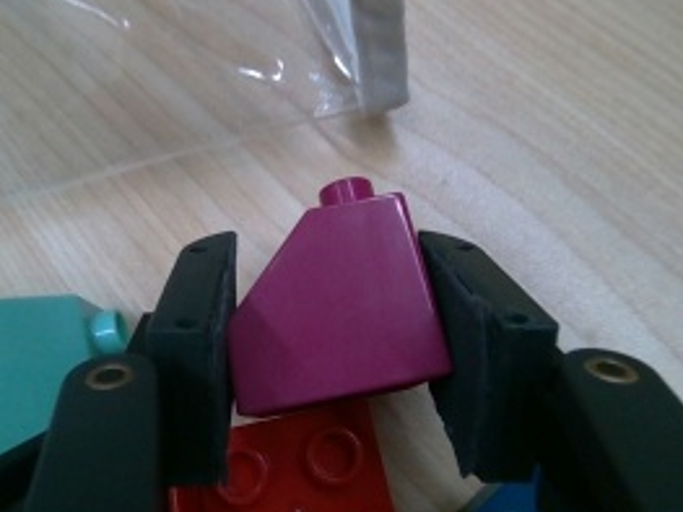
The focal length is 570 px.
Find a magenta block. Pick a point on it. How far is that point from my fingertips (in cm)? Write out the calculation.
Where the fingertips would meet: pixel (324, 269), depth ≈ 11.2 cm
Magenta block: pixel (336, 326), depth ≈ 8.2 cm
Ahead = object depth − fingertip depth = 8.2 − 11.2 = -3.0 cm
Right of the fingertips ≈ -0.1 cm
Down from the fingertips ≈ 0.6 cm
Distance = √(ahead² + right² + down²) = √((-3.0)² + (-0.1)² + 0.6²) = 3.1 cm
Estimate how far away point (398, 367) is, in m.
0.08
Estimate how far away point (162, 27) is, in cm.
15.1
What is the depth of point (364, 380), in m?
0.08
